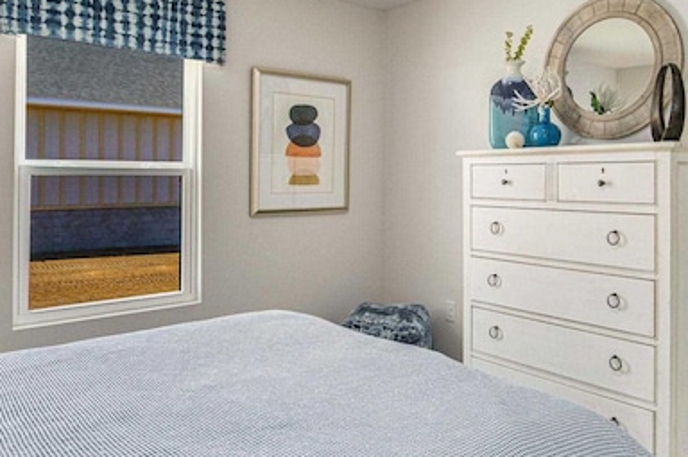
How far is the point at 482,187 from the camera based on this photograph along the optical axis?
117 inches

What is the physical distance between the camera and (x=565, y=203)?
8.55 ft

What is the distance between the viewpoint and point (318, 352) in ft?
6.43

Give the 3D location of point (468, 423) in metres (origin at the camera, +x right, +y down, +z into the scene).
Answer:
(0.27, 0.42, 1.37)

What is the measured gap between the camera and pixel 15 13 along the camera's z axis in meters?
2.78

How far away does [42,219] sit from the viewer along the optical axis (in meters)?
3.09

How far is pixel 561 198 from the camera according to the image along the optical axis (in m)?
2.61

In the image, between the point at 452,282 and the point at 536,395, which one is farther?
the point at 452,282

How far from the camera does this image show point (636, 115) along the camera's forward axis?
9.20 feet

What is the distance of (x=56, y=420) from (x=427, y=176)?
283 centimetres

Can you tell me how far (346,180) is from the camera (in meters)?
4.04

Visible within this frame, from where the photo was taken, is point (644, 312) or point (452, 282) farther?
point (452, 282)

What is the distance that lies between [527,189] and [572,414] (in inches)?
57.1

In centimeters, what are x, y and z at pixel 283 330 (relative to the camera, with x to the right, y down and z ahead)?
(-20, 35, 220)

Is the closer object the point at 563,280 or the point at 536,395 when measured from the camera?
the point at 536,395

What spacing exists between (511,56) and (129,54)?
201 centimetres

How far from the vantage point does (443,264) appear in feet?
12.7

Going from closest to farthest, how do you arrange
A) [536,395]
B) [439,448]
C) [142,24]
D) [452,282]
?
[439,448] → [536,395] → [142,24] → [452,282]

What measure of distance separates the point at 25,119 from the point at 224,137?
3.22 feet

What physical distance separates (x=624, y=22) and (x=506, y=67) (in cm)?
63

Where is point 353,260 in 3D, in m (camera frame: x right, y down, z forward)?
(0.07, 0.21, 4.13)

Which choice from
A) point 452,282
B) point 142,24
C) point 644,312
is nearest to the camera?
point 644,312

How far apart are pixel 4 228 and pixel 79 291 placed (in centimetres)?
49
